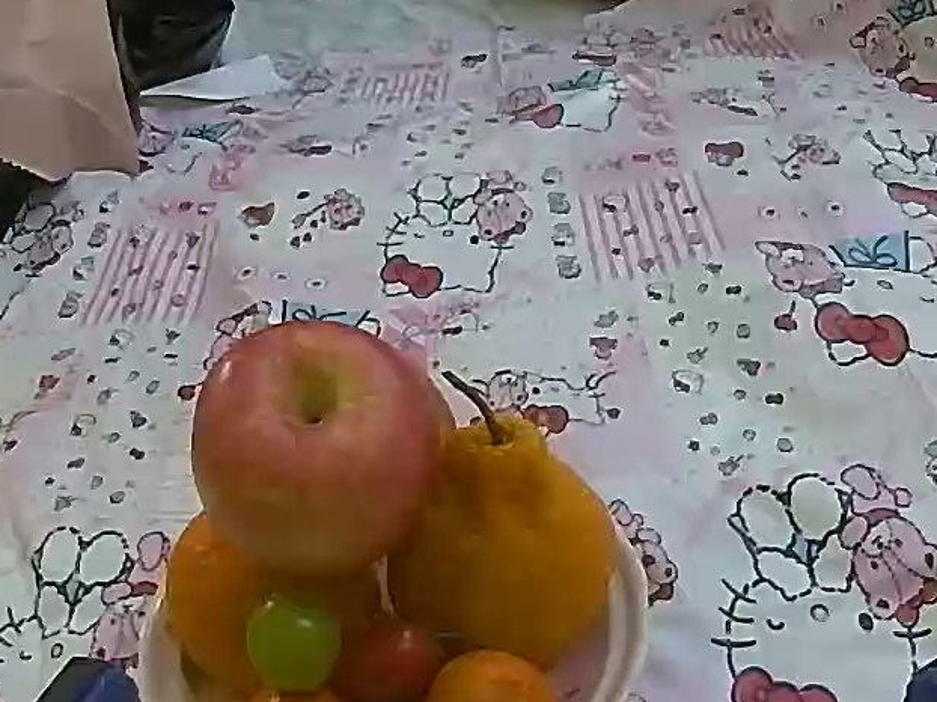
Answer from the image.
Scanning this image left to right, as in English, would you reach the green grape at pixel (293, 639) before or after the centre?
before
Placing ten identical items end to end, which would make the shorter row: ten of the green grape at pixel (293, 639) or the red apple?
the green grape
If the red apple were used as a stand-in for the size of the green grape at pixel (293, 639), would that overestimate or underestimate the size of the green grape at pixel (293, 639)?
overestimate
In a selfie-style mirrored version of this photo, is the green grape at pixel (293, 639) on the right side?
yes
